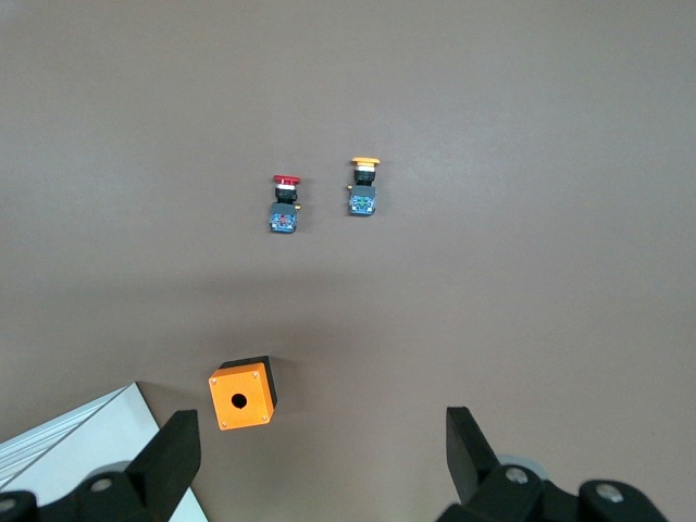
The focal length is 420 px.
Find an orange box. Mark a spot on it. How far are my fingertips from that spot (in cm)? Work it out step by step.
Where the fingertips would meet: pixel (322, 416), depth ≈ 16.4 cm
Orange box: pixel (243, 390), depth ≈ 57.7 cm
Ahead = object depth − fingertip depth = 57.7 − 16.4 = 41.3 cm
Right of the fingertips ≈ -13.7 cm
Down from the fingertips ≈ 11.6 cm
Total distance = √(ahead² + right² + down²) = √(41.3² + (-13.7)² + 11.6²) = 45.0 cm
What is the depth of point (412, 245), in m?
0.611
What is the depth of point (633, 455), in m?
0.646
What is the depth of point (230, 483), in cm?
66.3
